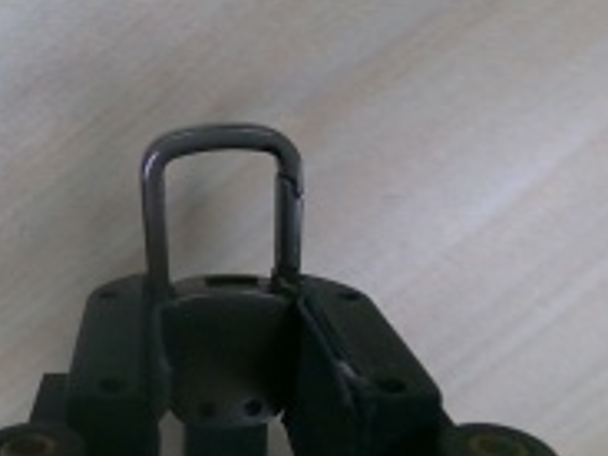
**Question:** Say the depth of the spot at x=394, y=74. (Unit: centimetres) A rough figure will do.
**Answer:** 13

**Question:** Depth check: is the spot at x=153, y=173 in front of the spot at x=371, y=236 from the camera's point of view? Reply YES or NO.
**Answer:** YES

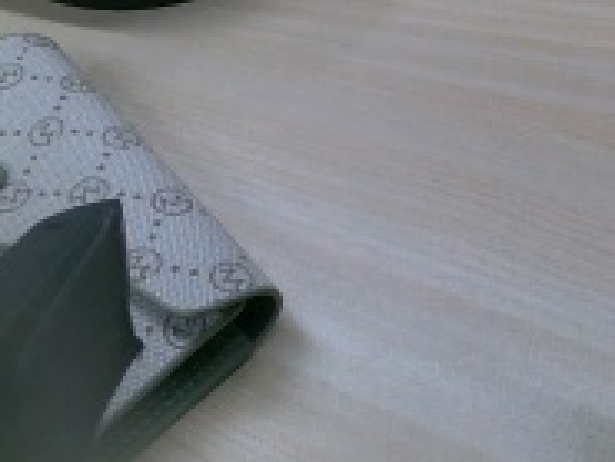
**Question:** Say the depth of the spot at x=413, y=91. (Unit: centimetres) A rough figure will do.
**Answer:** 18

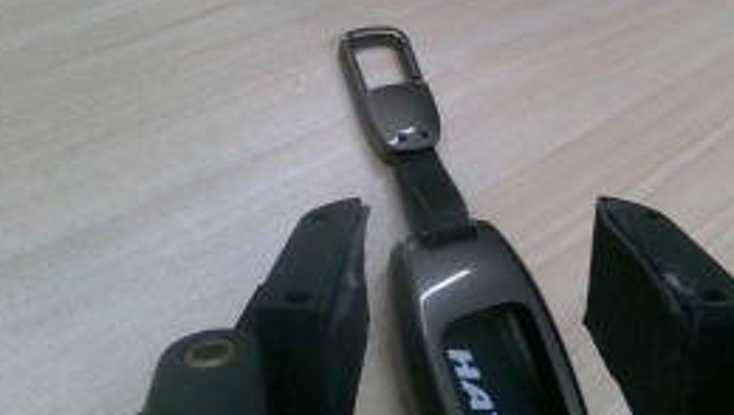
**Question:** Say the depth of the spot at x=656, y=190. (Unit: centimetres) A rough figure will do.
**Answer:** 19

